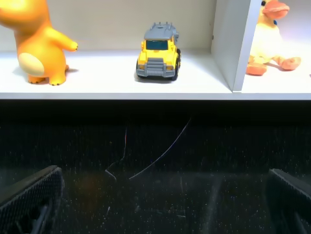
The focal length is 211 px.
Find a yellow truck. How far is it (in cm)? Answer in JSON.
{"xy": [157, 52], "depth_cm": 30.7}
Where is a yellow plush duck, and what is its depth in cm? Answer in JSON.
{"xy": [269, 35], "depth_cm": 33.9}
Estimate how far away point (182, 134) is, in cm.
37.3
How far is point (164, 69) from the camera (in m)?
0.307
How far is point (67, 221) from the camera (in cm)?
24.4
